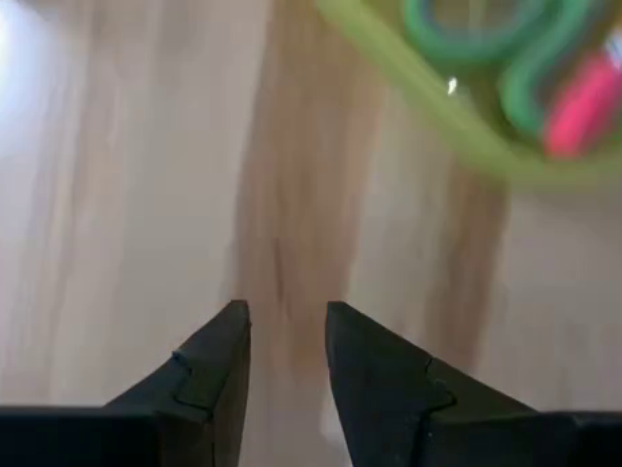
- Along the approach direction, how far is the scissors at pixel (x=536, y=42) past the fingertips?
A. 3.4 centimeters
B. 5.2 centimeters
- B
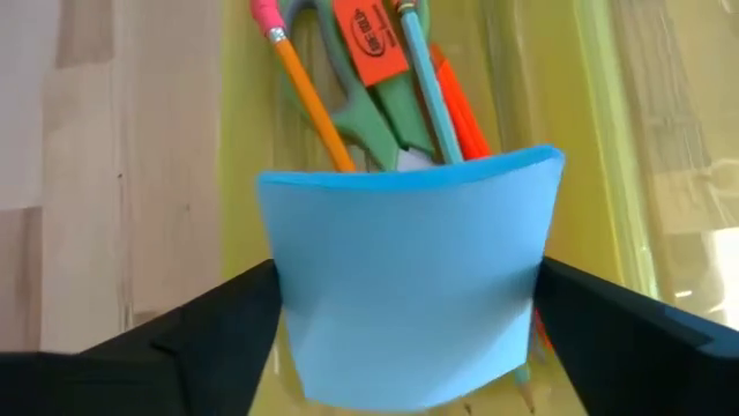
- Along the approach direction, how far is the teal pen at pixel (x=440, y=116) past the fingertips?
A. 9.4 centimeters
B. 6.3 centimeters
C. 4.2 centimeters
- B
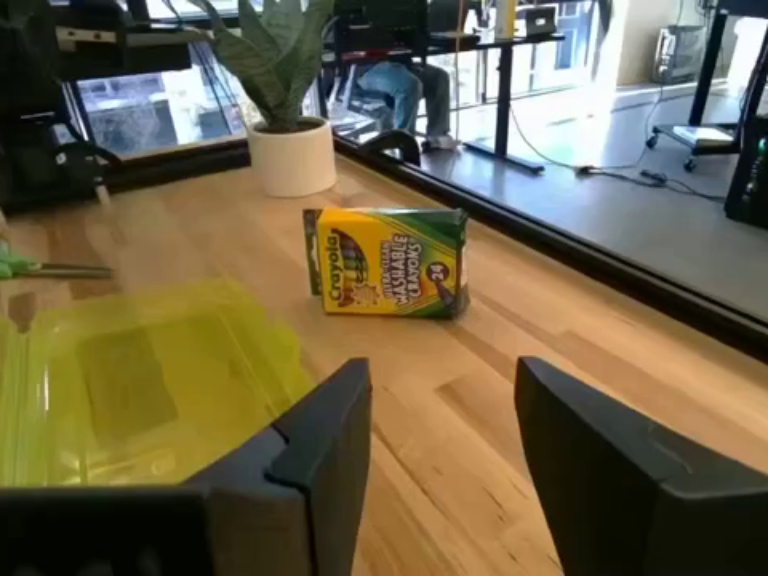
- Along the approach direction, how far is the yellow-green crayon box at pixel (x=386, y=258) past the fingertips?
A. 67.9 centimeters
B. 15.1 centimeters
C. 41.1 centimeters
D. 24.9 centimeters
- D
